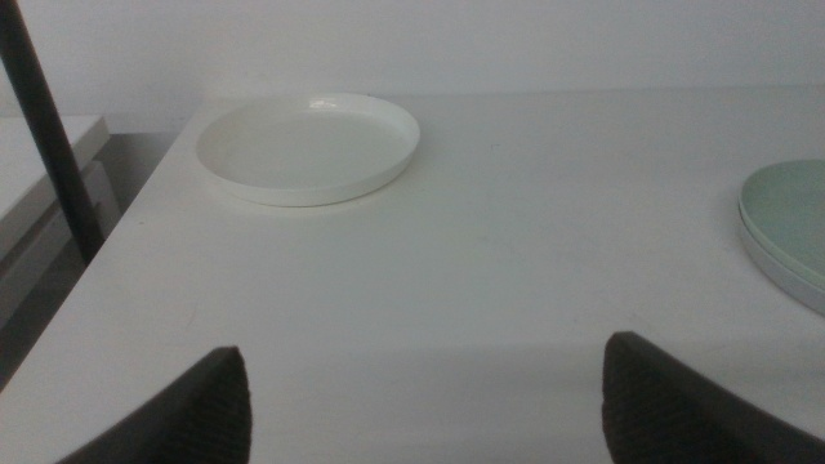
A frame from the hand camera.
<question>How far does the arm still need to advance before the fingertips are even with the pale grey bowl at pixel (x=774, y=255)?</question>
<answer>Approx. 0.211 m</answer>
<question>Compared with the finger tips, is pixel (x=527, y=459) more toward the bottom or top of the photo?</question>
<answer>Bottom</answer>
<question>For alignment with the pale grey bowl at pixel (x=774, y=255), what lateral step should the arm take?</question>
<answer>0.208 m to the right</answer>
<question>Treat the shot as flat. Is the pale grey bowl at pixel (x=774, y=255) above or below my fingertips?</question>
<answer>Above</answer>
